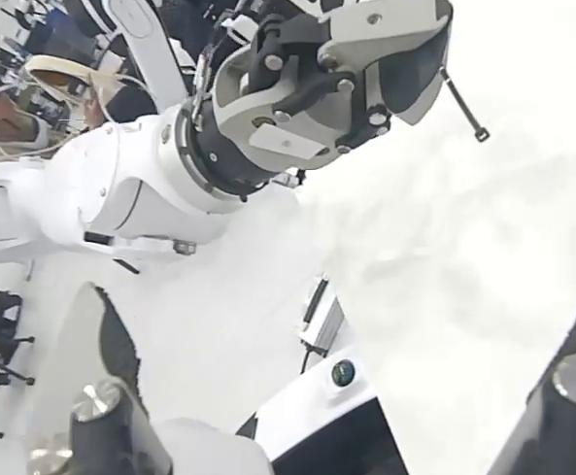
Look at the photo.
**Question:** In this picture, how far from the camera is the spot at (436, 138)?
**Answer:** Somewhere near 37.2cm.

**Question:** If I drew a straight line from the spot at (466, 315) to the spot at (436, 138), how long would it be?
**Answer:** roughly 16.4cm

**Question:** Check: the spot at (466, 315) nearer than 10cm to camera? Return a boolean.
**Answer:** false

